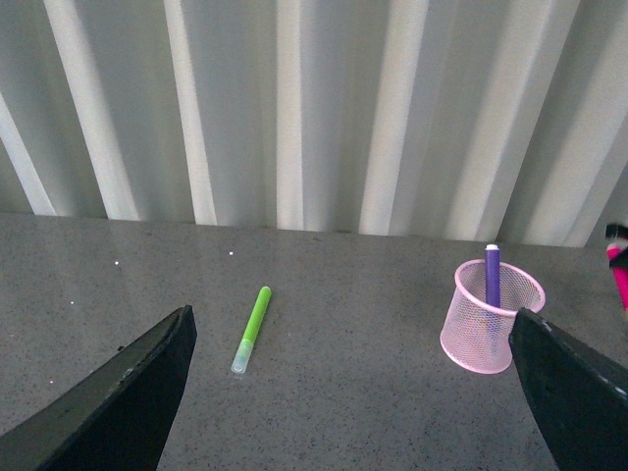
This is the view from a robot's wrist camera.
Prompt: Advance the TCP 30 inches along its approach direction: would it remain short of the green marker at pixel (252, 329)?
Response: no

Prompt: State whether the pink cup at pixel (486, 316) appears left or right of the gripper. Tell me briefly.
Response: Measured against the claw, the pink cup at pixel (486, 316) lies right.

